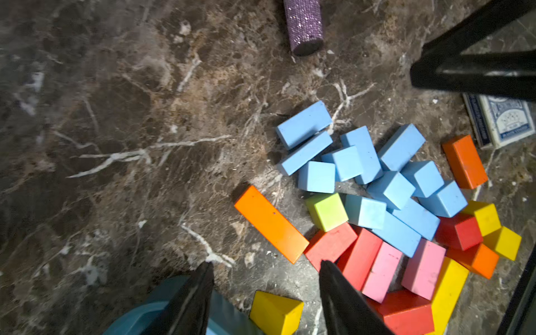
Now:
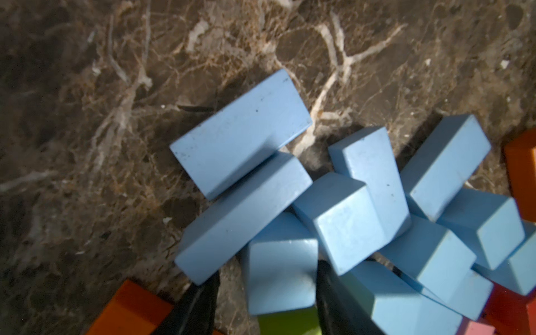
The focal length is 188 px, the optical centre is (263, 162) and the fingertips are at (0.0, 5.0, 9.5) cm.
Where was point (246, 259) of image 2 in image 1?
[306, 169]
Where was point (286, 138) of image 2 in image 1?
[321, 127]
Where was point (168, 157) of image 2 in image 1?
[272, 133]
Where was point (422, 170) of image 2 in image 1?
[386, 148]
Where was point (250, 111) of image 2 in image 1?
[307, 115]
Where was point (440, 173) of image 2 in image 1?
[397, 150]
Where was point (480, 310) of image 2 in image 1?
[433, 235]
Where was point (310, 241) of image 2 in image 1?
[331, 164]
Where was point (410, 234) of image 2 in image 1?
[382, 178]
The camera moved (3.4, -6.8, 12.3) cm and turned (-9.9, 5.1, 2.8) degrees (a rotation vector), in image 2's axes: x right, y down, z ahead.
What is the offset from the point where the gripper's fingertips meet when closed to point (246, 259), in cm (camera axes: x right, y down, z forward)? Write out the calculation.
In image 1: (306, 169)
Lens distortion: small
Corrected for the turn = (306, 169) rotated by (9.9, -5.1, -2.8) degrees = (288, 135)
Shift in y = 135 - 259 = -124 px
Pixels from centre = 135 - 162 = -27 px
Depth = (focal length * move down - pixels from centre * move ahead) / shift = (188 * (-6.8) - (-27) * 12.3) / (-124) = (-1278.4 - (-332.1)) / (-124) = -946.3 / (-124) = 7.6 cm
Right of the camera ≈ -0.7 cm
Down from the camera ≈ 3.7 cm
Offset = (right, down, depth) - fingertips = (-0.7, 3.7, 7.6) - (0.0, 5.0, 9.5) = (-0.7, -1.3, -1.9) cm
Between the fingers? no
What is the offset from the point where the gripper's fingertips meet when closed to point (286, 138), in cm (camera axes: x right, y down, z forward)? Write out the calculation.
In image 1: (321, 127)
Lens distortion: small
Corrected for the turn = (321, 127) rotated by (9.9, -5.1, -2.8) degrees = (303, 91)
Shift in y = 91 - 138 = -47 px
Pixels from centre = 91 - 162 = -71 px
Depth = (focal length * move down - pixels from centre * move ahead) / shift = (188 * (-6.8) - (-71) * 12.3) / (-47) = (-1278.4 - (-873.3)) / (-47) = -405.1 / (-47) = 8.6 cm
Right of the camera = (x - centre x) * depth / focal length = (286 - 263) * 8.6 / 188 = 1.1 cm
Down from the camera = (y - centre y) * depth / focal length = (138 - 162) * 8.6 / 188 = -1.1 cm
Offset = (right, down, depth) - fingertips = (1.1, -1.1, 8.6) - (0.0, 5.0, 9.5) = (1.1, -6.1, -0.9) cm
Between the fingers? no
